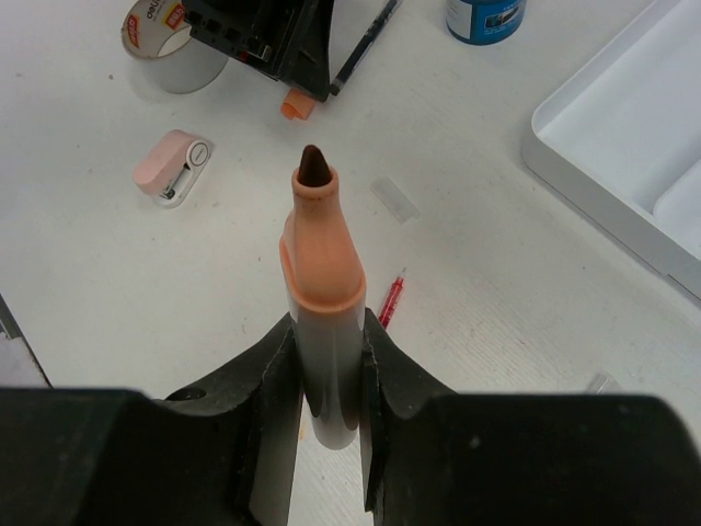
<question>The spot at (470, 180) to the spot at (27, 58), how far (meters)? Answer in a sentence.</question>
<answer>The spot at (470, 180) and the spot at (27, 58) sit about 0.494 metres from each other.</answer>
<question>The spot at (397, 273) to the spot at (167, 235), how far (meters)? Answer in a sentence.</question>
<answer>The spot at (397, 273) and the spot at (167, 235) sit about 0.203 metres from each other.</answer>
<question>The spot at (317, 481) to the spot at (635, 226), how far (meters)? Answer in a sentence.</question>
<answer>The spot at (317, 481) and the spot at (635, 226) sit about 0.269 metres from each other.</answer>
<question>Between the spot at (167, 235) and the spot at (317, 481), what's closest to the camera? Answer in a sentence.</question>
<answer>In the depth comparison of the spot at (167, 235) and the spot at (317, 481), the closer one is the spot at (317, 481).</answer>
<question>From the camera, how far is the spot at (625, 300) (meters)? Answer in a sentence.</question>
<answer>In this image, the depth of the spot at (625, 300) is roughly 0.286 metres.</answer>
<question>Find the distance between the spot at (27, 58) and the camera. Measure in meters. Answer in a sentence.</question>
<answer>The camera sees the spot at (27, 58) at a depth of 0.465 metres.</answer>
